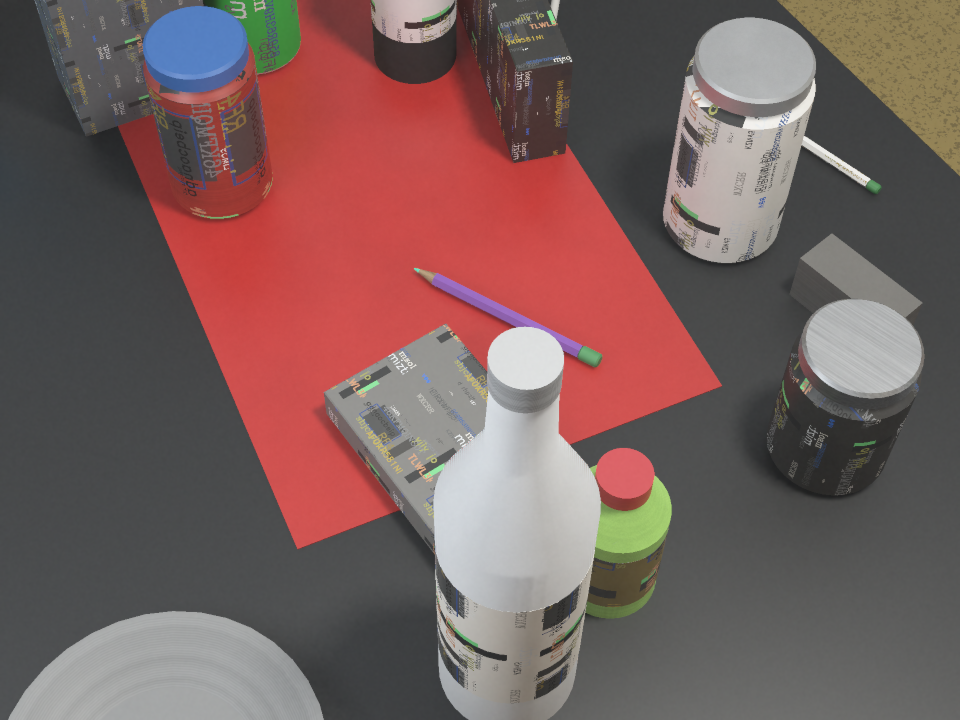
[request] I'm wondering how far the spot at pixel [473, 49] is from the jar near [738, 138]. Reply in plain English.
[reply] Best guess: 0.278 m.
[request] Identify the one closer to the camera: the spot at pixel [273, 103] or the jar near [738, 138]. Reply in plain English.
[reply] The jar near [738, 138] is the nearer one.
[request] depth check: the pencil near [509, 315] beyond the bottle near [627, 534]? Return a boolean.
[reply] True
